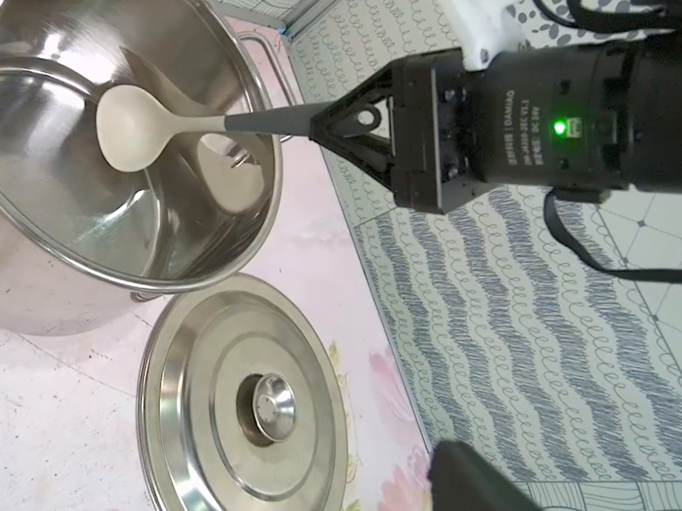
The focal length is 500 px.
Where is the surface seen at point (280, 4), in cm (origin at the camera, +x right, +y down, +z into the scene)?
(-9.8, -38.9, 79.7)

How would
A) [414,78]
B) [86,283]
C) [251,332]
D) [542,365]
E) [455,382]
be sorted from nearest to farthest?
[414,78], [86,283], [251,332], [542,365], [455,382]

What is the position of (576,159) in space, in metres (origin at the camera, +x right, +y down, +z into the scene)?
(0.086, -0.037, 0.227)

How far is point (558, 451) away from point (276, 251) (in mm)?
400

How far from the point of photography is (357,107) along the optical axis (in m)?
0.29

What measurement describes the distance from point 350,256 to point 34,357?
1.512ft

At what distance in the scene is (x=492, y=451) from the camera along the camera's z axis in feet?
2.53

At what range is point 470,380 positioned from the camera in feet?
2.54

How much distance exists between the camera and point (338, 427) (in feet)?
1.97

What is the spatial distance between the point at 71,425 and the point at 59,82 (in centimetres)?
29.7

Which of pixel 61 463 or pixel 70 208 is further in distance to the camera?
pixel 70 208

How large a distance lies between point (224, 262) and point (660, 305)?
51.1 centimetres

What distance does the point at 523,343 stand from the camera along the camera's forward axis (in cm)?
73.1

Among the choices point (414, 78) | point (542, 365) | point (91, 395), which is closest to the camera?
point (414, 78)

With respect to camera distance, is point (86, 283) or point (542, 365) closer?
point (86, 283)

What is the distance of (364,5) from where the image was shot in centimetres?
79.0

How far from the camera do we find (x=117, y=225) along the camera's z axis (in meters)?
0.44

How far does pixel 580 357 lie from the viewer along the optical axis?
2.293 feet

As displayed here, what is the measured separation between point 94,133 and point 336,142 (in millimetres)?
283

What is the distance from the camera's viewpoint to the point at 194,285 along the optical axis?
0.945ft

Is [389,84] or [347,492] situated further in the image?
[347,492]

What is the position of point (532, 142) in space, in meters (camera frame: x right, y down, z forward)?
(0.073, -0.045, 0.231)

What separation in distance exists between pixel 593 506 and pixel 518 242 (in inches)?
11.27
